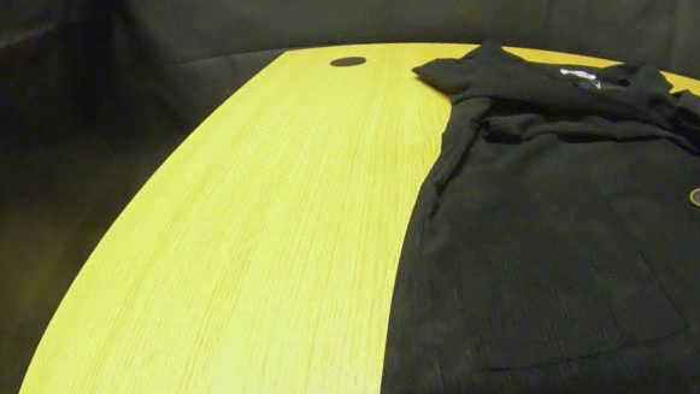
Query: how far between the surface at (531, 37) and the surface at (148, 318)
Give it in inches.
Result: My estimate is 31.7 inches.
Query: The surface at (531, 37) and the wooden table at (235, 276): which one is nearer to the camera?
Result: Should be the wooden table at (235, 276).
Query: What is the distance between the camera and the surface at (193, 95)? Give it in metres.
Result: Roughly 0.809 metres from the viewpoint.
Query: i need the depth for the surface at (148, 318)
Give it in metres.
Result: The surface at (148, 318) sits about 0.192 metres away.
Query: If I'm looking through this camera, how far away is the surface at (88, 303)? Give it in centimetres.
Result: 20.6 centimetres from the camera.
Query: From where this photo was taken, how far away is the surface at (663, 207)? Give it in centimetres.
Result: I'd estimate 20.6 centimetres.
